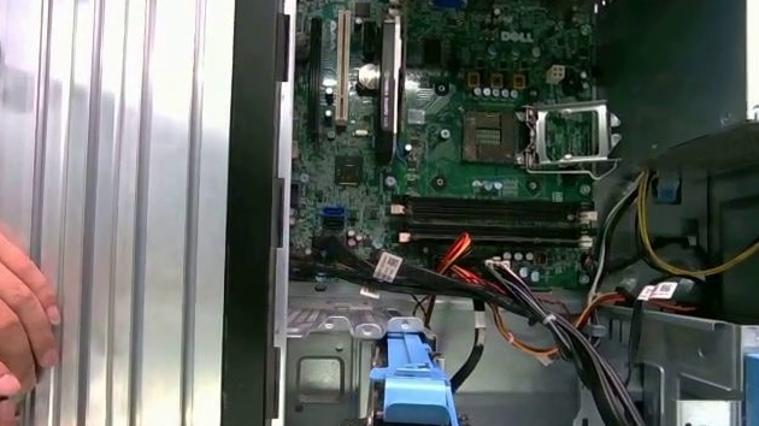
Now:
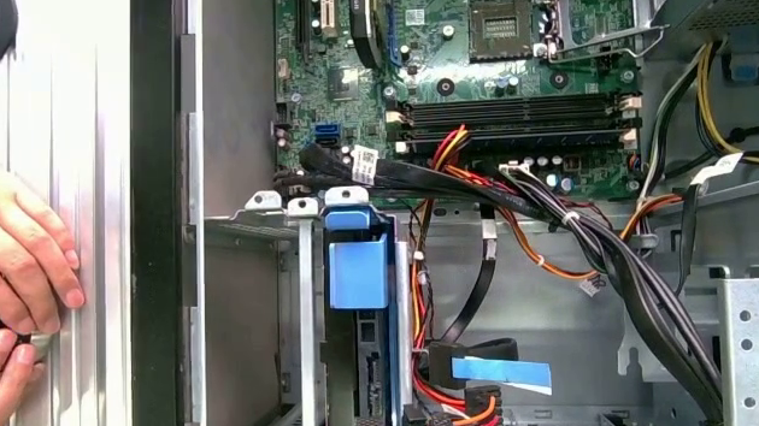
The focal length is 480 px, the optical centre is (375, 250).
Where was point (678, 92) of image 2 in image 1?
[622, 208]
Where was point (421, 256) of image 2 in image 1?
hidden
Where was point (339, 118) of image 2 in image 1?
[343, 201]
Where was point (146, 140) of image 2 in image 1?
[239, 272]
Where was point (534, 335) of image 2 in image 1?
[500, 397]
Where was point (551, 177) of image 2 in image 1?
[523, 269]
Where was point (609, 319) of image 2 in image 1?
[557, 385]
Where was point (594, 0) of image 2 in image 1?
[563, 122]
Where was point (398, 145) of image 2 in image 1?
[401, 235]
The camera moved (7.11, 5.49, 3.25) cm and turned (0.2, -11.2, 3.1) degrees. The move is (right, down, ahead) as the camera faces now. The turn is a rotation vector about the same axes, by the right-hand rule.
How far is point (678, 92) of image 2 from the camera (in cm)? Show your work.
In image 1: (622, 208)
Lens distortion: small
Corrected for the turn = (622, 208) rotated by (-0.2, 11.2, -3.1) degrees = (753, 186)
Disparity in y = 186 − 92 = 94 px
Pixels from centre = 186 − 250 = -64 px
Depth = (focal length × move down − pixels from centre × move ahead) / disparity = (480 × 5.49 − (-64) × 3.25) / 94 = (2635.2 − (-208)) / 94 = 2843.2 / 94 = 30.2 cm
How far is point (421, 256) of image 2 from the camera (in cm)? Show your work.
In image 1: hidden, so can't triangulate
Estimated depth ≈ 27.1 cm
